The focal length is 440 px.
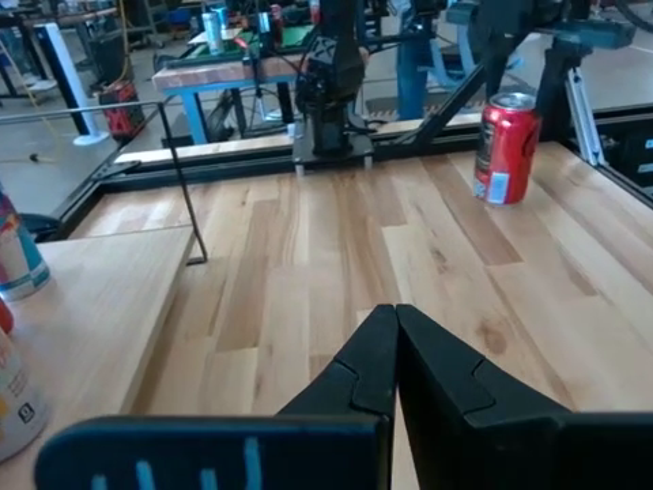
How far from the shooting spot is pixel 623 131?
675 millimetres

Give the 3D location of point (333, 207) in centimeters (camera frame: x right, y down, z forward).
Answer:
(1.1, -5.0, 58.9)

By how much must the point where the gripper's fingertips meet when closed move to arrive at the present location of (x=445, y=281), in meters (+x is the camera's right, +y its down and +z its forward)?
(0.100, 0.015, 0.319)

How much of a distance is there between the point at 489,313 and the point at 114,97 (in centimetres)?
394.2

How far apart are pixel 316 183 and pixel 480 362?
1.967 ft

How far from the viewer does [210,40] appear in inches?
75.41

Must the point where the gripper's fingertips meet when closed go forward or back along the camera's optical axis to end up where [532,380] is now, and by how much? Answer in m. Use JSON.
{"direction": "forward", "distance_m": 0.208}

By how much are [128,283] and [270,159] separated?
360 millimetres

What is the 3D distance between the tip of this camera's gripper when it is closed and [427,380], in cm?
3.6

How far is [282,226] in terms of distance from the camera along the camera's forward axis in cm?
56.2

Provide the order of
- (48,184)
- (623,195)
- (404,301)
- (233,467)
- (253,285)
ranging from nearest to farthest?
(233,467)
(404,301)
(253,285)
(623,195)
(48,184)

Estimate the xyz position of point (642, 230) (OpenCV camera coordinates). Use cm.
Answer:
(34.5, -1.6, 45.5)

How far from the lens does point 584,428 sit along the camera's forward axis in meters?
0.033

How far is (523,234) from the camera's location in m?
0.479

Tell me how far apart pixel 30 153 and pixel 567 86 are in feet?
13.730

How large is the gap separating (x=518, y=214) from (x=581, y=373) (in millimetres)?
243

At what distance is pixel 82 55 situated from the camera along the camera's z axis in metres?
4.272

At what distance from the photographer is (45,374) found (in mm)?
325

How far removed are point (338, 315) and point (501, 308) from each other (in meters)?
0.148

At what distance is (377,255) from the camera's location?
0.482 metres

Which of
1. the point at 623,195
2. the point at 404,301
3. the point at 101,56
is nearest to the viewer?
the point at 404,301

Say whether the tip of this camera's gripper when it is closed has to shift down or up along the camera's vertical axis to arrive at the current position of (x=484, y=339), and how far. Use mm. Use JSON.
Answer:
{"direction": "down", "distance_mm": 58}

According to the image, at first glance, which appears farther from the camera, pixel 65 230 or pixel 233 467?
pixel 65 230

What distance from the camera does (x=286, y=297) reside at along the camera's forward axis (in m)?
0.439

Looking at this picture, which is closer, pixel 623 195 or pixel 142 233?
pixel 142 233

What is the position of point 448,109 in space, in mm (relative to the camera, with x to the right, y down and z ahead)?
(187, -207, 663)

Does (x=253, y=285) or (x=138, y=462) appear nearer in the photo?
(x=138, y=462)
